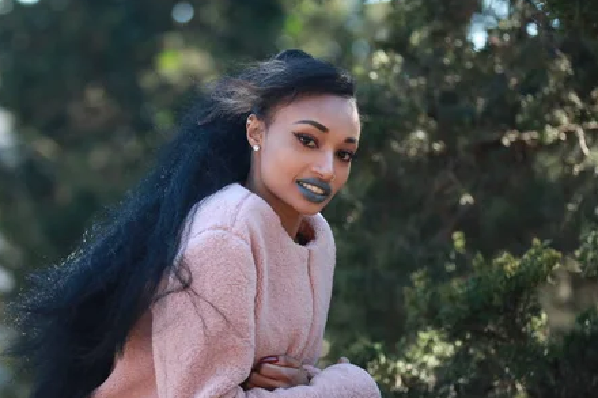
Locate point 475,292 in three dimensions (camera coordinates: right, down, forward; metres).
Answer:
(0.62, 0.33, 5.14)

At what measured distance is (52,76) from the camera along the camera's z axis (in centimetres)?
1864

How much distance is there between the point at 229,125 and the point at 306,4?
38.9 feet

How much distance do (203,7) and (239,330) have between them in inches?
609

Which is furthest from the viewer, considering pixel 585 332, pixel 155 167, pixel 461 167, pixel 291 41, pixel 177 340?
pixel 291 41

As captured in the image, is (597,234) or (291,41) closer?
(597,234)

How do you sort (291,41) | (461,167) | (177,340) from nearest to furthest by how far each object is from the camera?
1. (177,340)
2. (461,167)
3. (291,41)

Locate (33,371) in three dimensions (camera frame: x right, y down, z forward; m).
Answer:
(-0.73, 0.47, 3.97)

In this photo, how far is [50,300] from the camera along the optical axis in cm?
373

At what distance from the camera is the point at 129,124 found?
1858 cm

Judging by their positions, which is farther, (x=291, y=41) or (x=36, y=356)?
(x=291, y=41)

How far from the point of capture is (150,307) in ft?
11.5

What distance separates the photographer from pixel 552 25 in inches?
215

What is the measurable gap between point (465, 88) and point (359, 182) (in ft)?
2.08

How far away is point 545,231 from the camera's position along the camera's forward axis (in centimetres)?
690

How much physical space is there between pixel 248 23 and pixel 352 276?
456 inches

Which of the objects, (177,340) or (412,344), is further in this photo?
(412,344)

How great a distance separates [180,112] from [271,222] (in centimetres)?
135

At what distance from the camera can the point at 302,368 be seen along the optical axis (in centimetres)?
357

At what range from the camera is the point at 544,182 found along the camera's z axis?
6723 mm

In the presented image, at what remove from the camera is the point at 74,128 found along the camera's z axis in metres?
18.9

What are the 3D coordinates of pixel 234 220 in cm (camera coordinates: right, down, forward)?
(-15, 5, 349)

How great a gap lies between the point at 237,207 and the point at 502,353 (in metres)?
2.07
